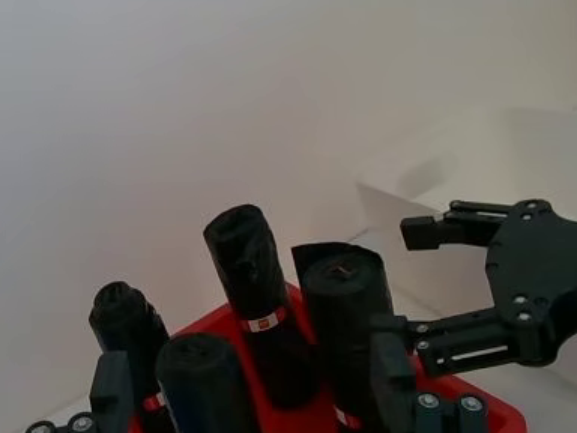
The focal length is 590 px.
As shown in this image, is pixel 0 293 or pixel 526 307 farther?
pixel 0 293

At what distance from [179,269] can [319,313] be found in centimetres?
27.2

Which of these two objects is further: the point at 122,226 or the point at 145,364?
the point at 122,226

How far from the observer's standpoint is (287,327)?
432 millimetres

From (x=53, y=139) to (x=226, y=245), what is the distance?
187mm

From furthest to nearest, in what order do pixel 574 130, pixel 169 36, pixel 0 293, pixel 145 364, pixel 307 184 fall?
1. pixel 307 184
2. pixel 574 130
3. pixel 169 36
4. pixel 0 293
5. pixel 145 364

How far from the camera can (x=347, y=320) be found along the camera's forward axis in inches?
12.38

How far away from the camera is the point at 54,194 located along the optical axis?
476mm

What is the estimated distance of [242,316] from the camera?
1.371 ft

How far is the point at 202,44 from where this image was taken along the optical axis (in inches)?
20.45

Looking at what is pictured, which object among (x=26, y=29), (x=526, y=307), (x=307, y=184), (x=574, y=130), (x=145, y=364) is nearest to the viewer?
(x=526, y=307)

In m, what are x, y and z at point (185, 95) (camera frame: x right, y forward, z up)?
(-0.093, 0.522, 0.109)

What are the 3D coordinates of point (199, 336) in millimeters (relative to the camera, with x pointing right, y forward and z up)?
(-45, 295, -59)

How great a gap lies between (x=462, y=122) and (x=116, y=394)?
1.700 feet

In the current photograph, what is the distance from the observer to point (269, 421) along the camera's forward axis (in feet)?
1.51

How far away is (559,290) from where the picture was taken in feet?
0.83

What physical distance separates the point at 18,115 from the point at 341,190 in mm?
345

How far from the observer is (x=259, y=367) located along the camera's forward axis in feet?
1.45

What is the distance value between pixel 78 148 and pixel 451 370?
346 mm

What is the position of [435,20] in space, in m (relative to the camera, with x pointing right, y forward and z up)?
(0.165, 0.673, 0.222)

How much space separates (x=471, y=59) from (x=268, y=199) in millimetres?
317

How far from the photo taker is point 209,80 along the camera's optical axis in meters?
0.53

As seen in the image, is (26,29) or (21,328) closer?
(26,29)
